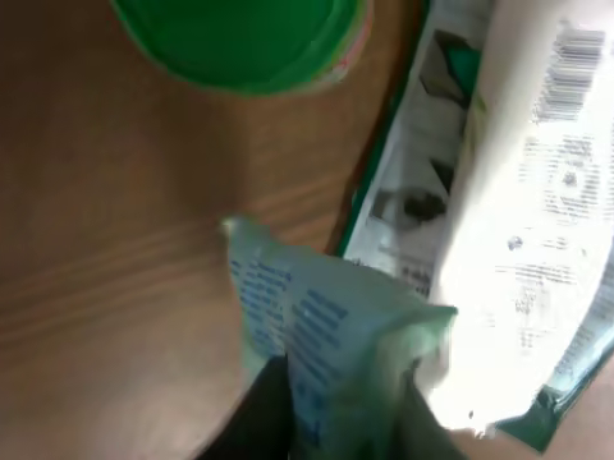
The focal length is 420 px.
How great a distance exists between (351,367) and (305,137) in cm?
14.5

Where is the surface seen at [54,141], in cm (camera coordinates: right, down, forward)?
(-13.4, -4.7, 22.7)

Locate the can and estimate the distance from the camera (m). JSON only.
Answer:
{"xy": [242, 37], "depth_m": 0.109}

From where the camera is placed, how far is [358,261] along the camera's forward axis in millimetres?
204

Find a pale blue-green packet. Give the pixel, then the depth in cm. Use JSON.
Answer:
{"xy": [331, 325], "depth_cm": 7.6}

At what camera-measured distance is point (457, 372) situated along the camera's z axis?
0.599 ft

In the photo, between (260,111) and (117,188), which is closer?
(260,111)

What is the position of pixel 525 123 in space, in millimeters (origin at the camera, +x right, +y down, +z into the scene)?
(71, -35, 131)

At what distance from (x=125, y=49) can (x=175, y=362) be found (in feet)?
0.58

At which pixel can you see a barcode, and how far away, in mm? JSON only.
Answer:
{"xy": [577, 70], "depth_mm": 120}

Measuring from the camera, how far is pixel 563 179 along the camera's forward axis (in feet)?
0.45

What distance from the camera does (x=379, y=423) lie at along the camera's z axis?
6.4cm

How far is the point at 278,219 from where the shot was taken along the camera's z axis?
0.21m

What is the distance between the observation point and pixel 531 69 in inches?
4.91

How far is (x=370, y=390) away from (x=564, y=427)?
0.21 metres

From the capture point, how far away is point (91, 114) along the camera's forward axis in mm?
217

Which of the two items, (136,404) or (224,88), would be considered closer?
(224,88)

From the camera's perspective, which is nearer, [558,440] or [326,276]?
[326,276]

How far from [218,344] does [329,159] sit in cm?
12.8

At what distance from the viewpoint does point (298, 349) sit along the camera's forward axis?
0.08 metres

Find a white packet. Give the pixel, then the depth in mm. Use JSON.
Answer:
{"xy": [550, 192], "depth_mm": 140}
